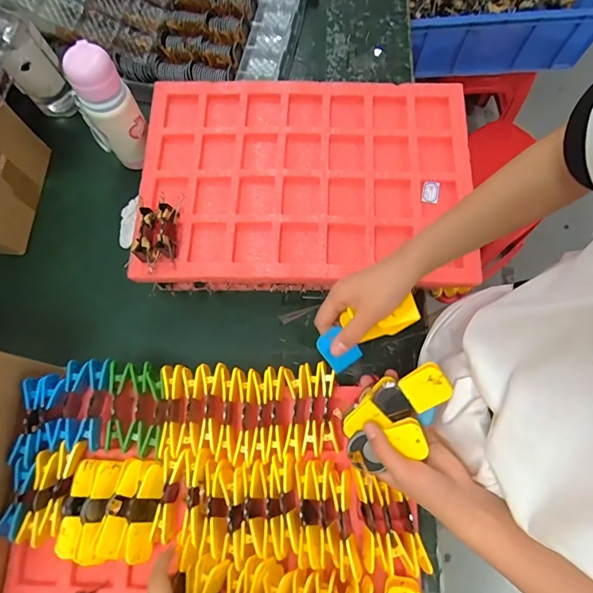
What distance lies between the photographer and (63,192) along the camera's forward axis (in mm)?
753

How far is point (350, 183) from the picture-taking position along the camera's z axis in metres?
0.636

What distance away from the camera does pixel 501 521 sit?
38.9cm

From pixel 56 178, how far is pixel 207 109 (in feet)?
1.017

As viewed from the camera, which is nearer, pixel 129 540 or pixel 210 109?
pixel 129 540

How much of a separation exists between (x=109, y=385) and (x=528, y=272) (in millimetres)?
1341

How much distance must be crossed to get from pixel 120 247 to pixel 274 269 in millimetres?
310

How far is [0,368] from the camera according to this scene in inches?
20.09

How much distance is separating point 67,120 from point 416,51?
0.804 meters

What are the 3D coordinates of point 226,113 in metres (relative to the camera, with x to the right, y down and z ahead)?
(-0.113, -0.297, 0.686)

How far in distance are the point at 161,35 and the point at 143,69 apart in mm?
74

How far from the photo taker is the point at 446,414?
1.522 ft

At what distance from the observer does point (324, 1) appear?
85.0 cm

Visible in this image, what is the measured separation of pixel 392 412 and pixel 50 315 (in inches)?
24.33

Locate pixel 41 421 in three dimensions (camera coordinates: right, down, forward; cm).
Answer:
(-31.8, 15.6, 52.8)

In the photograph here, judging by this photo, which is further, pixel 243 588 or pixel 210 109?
pixel 210 109

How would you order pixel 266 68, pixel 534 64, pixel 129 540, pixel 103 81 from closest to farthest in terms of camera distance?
pixel 129 540 < pixel 103 81 < pixel 266 68 < pixel 534 64

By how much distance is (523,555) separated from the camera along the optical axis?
37.2 cm

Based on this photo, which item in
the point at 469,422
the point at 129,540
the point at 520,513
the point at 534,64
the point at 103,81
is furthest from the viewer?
the point at 534,64

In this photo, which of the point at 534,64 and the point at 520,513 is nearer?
the point at 520,513

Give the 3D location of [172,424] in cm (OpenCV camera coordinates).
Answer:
(-15.5, 15.9, 52.6)

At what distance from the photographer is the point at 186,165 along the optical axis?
66.1 centimetres

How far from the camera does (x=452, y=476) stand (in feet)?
1.396
